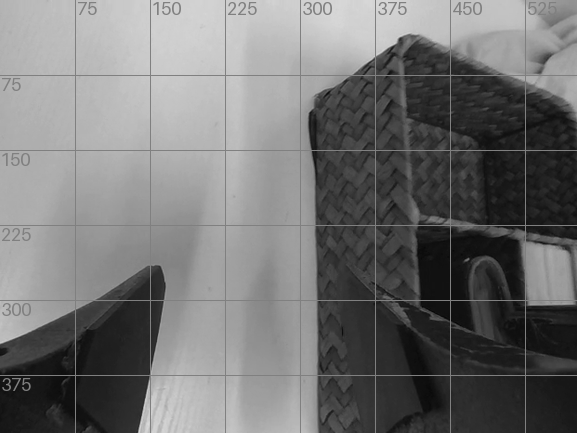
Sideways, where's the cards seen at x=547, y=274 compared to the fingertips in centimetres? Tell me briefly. That's 19 centimeters right.
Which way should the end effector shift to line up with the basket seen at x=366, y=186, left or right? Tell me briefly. Confirmed: right.
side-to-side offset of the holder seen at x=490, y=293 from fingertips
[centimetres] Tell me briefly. Something like 12 centimeters right.
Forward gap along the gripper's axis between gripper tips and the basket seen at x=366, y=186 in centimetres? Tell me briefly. Still 8 centimeters.
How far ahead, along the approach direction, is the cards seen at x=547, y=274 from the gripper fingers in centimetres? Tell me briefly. The cards seen at x=547, y=274: 5 centimeters.
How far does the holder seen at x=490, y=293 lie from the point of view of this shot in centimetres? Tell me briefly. Close to 19 centimeters.
